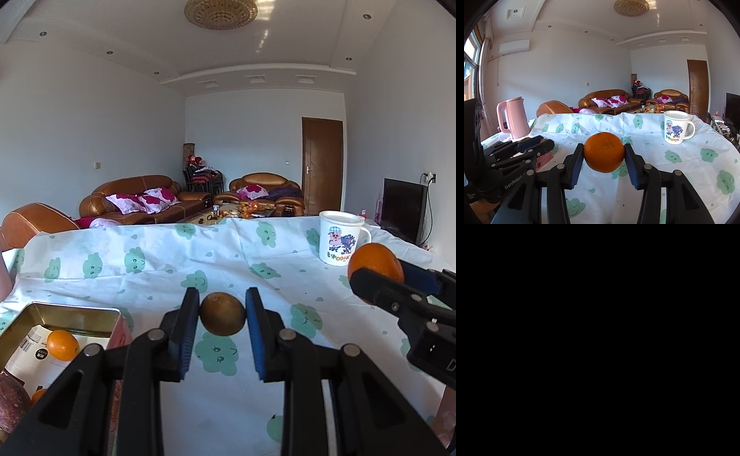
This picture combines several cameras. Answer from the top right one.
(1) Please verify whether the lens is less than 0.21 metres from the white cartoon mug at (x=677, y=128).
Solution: No
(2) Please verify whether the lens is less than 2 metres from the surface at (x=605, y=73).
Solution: No
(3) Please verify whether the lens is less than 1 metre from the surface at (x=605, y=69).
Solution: No
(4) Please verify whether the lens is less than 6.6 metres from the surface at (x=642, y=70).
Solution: Yes
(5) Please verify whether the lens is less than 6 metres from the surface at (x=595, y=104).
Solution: Yes
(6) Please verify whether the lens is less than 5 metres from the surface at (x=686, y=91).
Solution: Yes
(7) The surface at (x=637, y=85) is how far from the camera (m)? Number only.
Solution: 4.12
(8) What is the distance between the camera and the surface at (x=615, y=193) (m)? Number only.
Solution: 0.16
